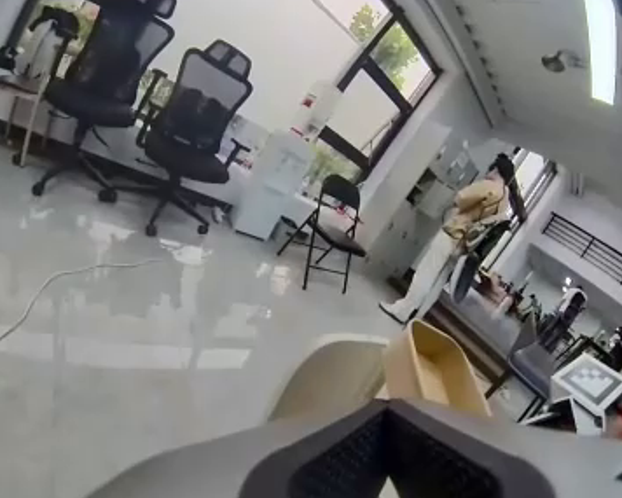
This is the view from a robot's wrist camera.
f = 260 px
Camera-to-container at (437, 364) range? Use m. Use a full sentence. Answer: The camera sees the container at (437, 364) at a depth of 0.27 m.
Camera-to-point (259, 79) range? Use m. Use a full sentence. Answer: The camera sees point (259, 79) at a depth of 2.04 m.
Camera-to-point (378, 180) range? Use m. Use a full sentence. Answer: The camera sees point (378, 180) at a depth of 2.78 m.
